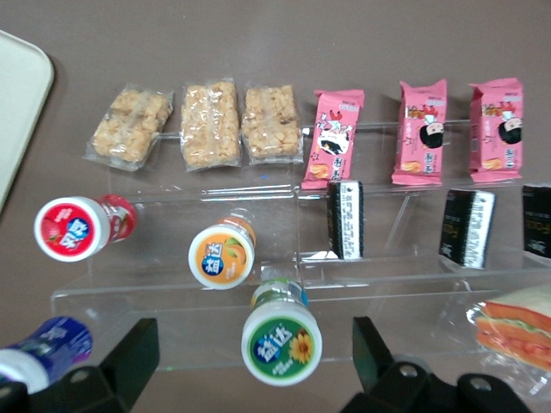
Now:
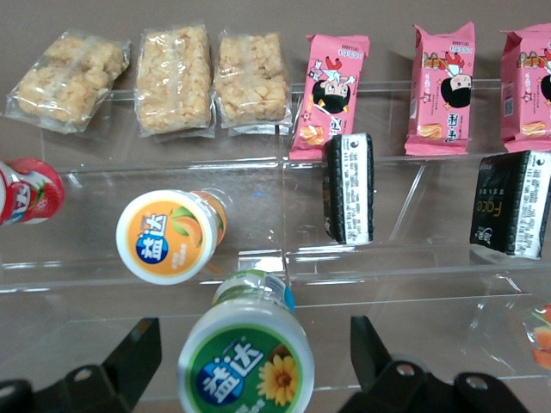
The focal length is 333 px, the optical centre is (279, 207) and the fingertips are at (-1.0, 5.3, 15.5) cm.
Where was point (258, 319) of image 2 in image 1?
[288, 314]
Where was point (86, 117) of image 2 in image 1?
[144, 156]
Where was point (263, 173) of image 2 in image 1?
[282, 202]
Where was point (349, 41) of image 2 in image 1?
[347, 97]
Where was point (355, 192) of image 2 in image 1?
[350, 223]
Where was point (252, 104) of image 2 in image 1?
[273, 147]
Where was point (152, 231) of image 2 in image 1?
[213, 254]
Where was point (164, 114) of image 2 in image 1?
[205, 154]
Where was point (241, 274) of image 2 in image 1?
[271, 282]
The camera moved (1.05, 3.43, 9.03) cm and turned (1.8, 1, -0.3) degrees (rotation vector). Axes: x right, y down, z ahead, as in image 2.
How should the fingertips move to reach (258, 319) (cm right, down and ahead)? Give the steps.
In image 1: (288, 314)
Lens distortion: small
With the camera's turn undone = (288, 314) rotated by (-1.8, -1, 0.3) degrees = (282, 326)
Shift in x = 282 - 258 = 24 px
Pixels from centre = 282 - 279 = 3 px
Depth = (focal length * move right - pixels from centre * move ahead) / shift = (333 * 1.05 - 3 * 9.03) / 24 = (349.65 - 27.09) / 24 = 322.56 / 24 = 13.4 cm
Right of the camera = (x - centre x) * depth / focal length = (258 - 279) * 13.4 / 333 = -0.8 cm
Down from the camera = (y - centre y) * depth / focal length = (319 - 207) * 13.4 / 333 = 4.5 cm
From the fingertips = (right, down, depth) - fingertips = (-0.8, 4.5, 13.4) - (-1.0, 5.3, 15.5) = (0.2, -0.8, -2.1) cm
Between the fingers? yes
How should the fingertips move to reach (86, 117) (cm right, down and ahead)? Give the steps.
In image 1: (144, 156)
Lens distortion: small
With the camera's turn undone = (144, 156) rotated by (-1.8, -1, 0.3) degrees = (138, 166)
Shift in x = 138 - 86 = 52 px
Pixels from centre = 138 - 279 = -141 px
Depth = (focal length * move right - pixels from centre * move ahead) / shift = (333 * 1.05 - (-141) * 9.03) / 52 = (349.65 - (-1273.23)) / 52 = 1622.88 / 52 = 31.2 cm
Right of the camera: about -18.3 cm
Down from the camera: about -8.5 cm
From the fingertips = (right, down, depth) - fingertips = (-18.3, -8.5, 31.2) - (-1.0, 5.3, 15.5) = (-17.3, -13.8, 15.7) cm
Between the fingers? no
